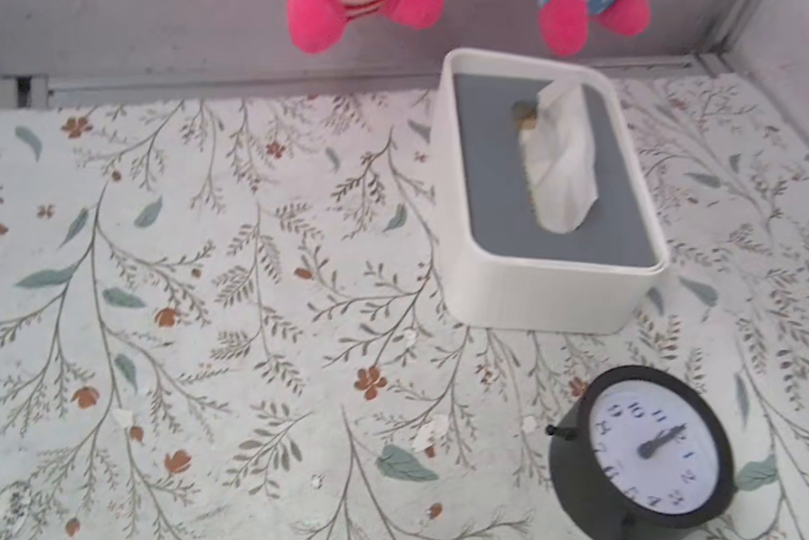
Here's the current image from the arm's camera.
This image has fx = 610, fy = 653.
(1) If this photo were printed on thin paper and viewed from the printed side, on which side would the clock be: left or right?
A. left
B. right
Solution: B
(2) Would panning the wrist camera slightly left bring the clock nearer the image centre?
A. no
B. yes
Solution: A
